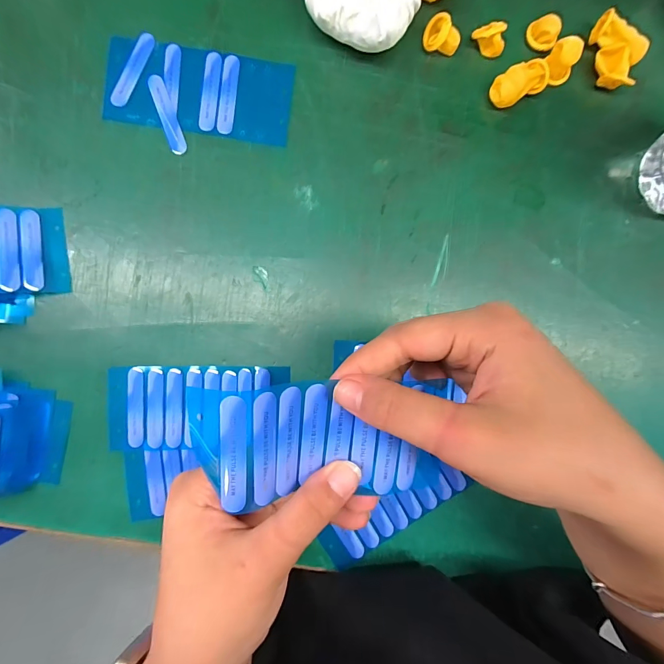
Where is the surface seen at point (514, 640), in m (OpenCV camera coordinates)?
(0.089, 0.150, 0.172)

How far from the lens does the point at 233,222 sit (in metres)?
0.24

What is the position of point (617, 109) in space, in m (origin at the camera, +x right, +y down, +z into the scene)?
(0.206, -0.161, 0.261)

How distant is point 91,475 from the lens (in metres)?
0.24

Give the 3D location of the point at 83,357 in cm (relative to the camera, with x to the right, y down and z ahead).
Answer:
(-16.4, 1.7, 23.5)

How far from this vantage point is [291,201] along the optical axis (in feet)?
0.80

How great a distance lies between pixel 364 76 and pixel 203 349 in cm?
21.6

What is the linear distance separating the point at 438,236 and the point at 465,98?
0.320ft

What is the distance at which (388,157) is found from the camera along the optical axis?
0.25m

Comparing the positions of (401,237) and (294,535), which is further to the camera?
(401,237)

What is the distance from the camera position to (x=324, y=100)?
0.24 meters

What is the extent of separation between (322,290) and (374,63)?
158mm

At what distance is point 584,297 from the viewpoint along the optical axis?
10.09 inches

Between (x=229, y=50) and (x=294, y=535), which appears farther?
(x=229, y=50)

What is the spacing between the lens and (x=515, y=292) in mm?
251

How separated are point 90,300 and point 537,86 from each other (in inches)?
13.04

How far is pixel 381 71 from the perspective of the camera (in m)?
0.25

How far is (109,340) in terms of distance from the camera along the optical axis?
0.23 m

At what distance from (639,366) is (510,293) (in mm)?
110

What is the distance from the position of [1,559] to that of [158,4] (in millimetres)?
2127

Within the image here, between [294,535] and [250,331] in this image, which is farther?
[250,331]
